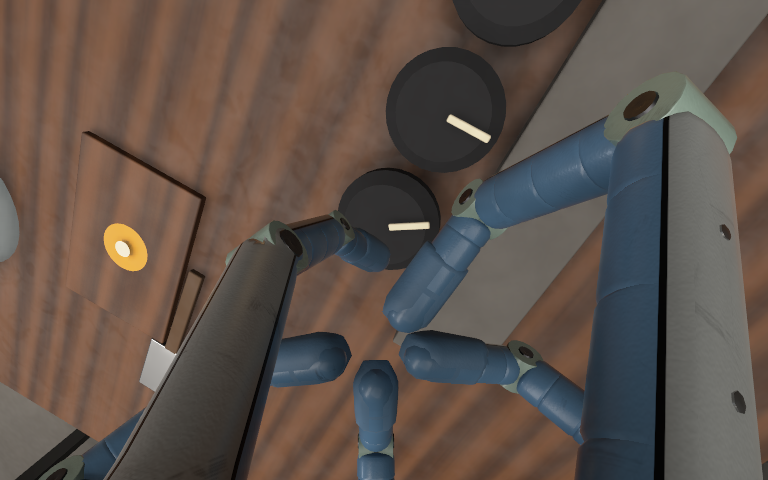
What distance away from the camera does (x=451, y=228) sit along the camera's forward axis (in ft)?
0.349

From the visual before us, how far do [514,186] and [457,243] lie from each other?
0.023 meters

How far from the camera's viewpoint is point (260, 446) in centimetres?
53.6

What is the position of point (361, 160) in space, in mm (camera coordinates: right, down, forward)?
(-21, -73, 359)

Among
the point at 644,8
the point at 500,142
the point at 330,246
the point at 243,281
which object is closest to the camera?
the point at 243,281

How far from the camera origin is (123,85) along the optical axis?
15.43 inches

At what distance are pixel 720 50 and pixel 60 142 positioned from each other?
24.07 inches

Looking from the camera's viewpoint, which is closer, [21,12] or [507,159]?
[507,159]

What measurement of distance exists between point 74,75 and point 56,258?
243 mm

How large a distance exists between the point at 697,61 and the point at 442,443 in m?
0.430

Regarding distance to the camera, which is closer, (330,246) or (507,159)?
(330,246)

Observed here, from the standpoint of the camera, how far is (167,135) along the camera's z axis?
0.400 metres

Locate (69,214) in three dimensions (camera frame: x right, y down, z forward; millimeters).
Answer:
(-382, -31, 472)

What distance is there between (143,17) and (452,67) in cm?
30.0

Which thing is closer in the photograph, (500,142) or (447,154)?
(447,154)

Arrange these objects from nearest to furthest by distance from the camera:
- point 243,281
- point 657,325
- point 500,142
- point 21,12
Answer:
point 657,325
point 243,281
point 500,142
point 21,12

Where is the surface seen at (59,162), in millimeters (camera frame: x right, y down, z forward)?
(-374, -89, 447)

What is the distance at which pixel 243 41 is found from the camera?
347 mm

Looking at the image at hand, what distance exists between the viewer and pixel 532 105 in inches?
12.16

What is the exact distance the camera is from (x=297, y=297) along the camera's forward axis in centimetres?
43.2

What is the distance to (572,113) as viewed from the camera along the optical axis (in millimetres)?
286

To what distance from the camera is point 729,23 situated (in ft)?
0.812

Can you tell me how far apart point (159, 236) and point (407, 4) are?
0.351 meters
